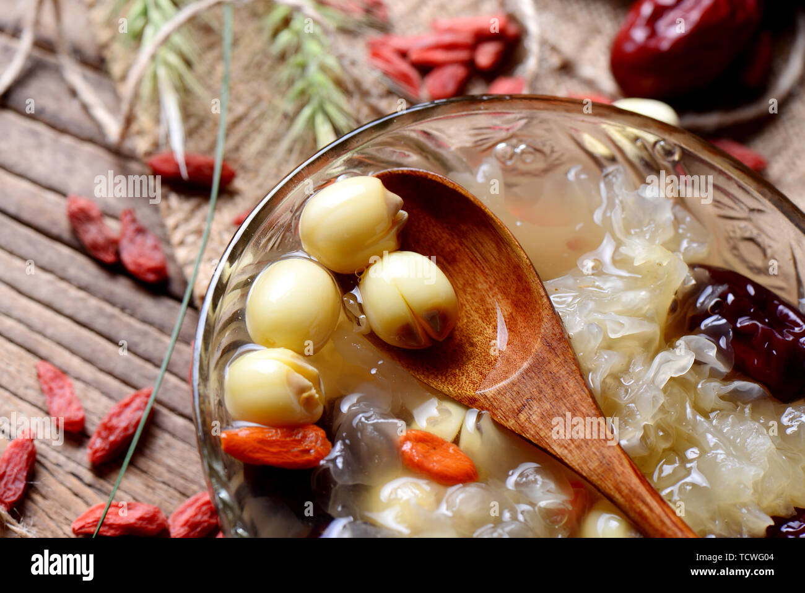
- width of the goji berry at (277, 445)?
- about 0.6 centimetres
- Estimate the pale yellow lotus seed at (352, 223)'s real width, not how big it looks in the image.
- about 1.4 centimetres
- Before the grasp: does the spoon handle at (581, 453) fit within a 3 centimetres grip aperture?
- yes
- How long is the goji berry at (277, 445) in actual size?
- about 1.7 centimetres
